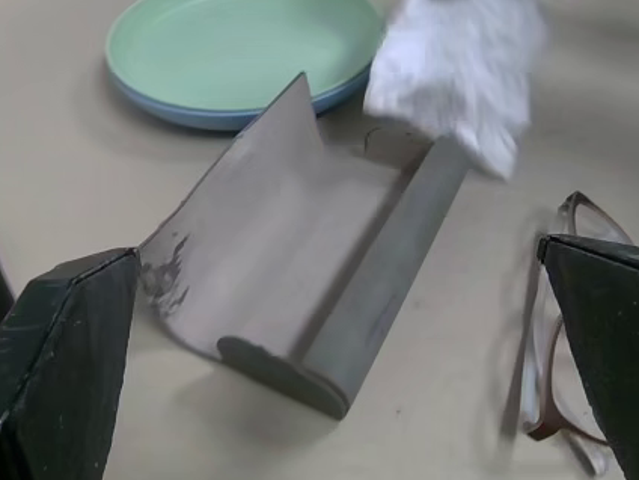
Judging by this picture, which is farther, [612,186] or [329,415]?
[612,186]

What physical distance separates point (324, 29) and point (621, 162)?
22.2 cm

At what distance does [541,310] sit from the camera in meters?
0.29

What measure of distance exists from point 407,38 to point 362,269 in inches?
5.53

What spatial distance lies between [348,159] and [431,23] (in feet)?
0.29

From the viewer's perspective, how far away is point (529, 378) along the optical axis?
0.26m

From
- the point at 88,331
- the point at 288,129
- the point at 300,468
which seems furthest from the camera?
the point at 288,129

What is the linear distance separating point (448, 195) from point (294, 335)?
0.349 feet

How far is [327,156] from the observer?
1.139 feet

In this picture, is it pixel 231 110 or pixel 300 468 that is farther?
pixel 231 110

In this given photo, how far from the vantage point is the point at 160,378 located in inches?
10.12

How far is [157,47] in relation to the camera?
42.5cm

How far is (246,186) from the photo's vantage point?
0.954 feet

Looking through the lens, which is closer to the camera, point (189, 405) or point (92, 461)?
point (92, 461)

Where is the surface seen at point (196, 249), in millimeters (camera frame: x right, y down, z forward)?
(-56, 4, 271)

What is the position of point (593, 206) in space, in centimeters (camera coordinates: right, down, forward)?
(14.3, -1.8, 32.1)

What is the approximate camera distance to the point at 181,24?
44.7 cm

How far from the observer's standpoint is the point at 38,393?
0.204 feet

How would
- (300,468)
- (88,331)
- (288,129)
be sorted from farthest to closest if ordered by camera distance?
(288,129) → (300,468) → (88,331)

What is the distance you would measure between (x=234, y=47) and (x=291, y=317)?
9.28 inches

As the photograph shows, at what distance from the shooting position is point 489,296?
0.29 meters

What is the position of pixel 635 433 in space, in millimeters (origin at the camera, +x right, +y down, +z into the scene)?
(42, 26, 83)

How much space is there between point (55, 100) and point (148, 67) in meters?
0.07
